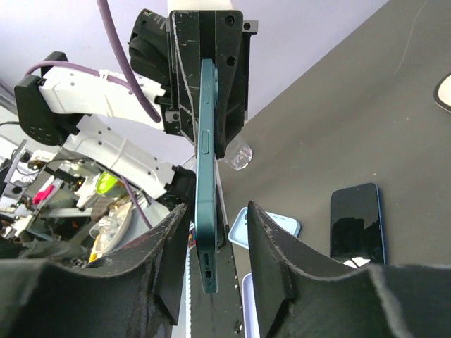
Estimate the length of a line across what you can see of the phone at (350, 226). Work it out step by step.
True size ≈ 6.9 cm
Endpoints: (331, 228), (382, 223)
Apparent size = √((382 - 331)² + (228 - 223)²) = 51 px
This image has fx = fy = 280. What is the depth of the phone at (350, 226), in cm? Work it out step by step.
Depth = focal length × true size / apparent size = 280 × 6.9 / 51 = 37.9 cm
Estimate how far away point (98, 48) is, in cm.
68.4
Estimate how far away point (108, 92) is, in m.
0.377
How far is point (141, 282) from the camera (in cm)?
6.1
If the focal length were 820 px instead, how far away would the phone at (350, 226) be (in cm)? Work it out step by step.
Depth = focal length × true size / apparent size = 820 × 6.9 / 51 = 110.9 cm
